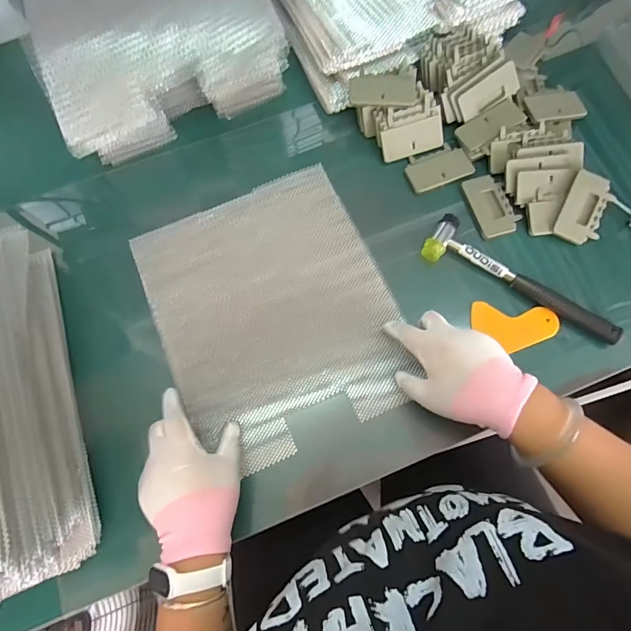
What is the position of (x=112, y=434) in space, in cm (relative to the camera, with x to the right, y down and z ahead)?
(-32.6, 19.1, 67.4)

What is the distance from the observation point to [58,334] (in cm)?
49.5

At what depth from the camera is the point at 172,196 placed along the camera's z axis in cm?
65.6

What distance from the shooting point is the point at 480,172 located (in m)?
0.561

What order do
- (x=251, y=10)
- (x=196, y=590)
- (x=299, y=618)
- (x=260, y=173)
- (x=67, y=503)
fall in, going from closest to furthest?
(x=299, y=618)
(x=196, y=590)
(x=67, y=503)
(x=251, y=10)
(x=260, y=173)

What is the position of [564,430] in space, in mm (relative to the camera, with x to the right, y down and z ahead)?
(217, 100, 367)

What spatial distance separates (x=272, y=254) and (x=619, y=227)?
1.493 ft

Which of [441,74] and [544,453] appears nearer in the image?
[544,453]

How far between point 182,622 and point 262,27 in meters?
0.598

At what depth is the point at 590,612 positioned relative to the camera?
0.230 m

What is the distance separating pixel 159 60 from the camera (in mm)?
478

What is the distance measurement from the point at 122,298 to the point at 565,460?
674 millimetres

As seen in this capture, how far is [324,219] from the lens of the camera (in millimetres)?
550

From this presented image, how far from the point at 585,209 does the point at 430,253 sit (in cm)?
20.3

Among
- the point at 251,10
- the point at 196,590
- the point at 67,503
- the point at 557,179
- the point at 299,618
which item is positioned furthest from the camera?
the point at 557,179

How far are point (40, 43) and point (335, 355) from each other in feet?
2.081

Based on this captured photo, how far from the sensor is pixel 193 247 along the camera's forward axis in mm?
529

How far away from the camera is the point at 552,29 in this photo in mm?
1332

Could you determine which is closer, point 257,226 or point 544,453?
point 544,453

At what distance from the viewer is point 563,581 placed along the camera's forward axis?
0.806ft

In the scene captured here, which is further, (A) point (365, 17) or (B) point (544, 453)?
(A) point (365, 17)

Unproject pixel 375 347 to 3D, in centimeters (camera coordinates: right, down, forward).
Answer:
(7.0, 3.8, 49.5)

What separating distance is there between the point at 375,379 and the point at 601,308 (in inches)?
20.41
